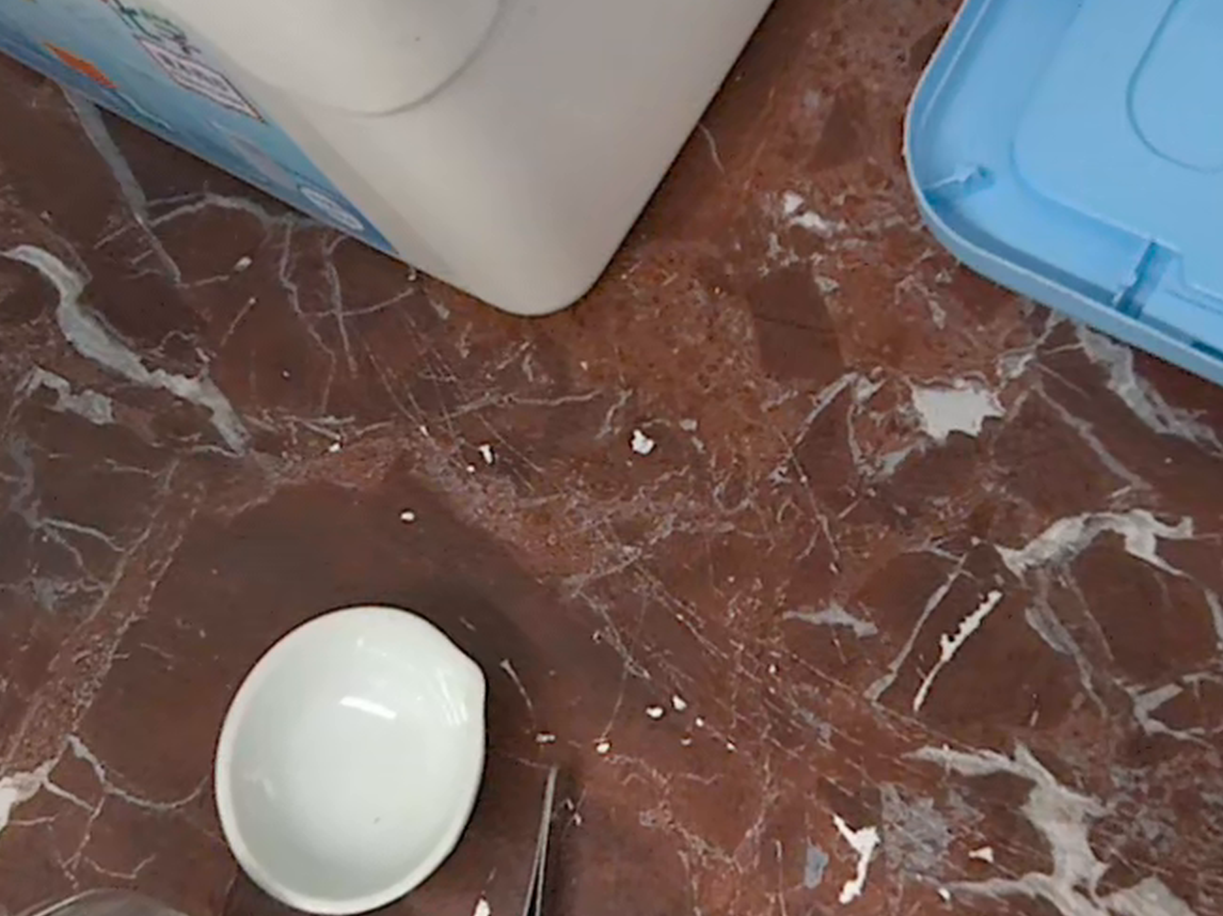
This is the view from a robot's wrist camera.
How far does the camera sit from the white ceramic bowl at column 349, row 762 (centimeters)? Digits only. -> 30.2
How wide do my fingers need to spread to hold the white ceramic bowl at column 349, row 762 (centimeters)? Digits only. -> 6.3
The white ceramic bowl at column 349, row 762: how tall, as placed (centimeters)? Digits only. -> 2.1
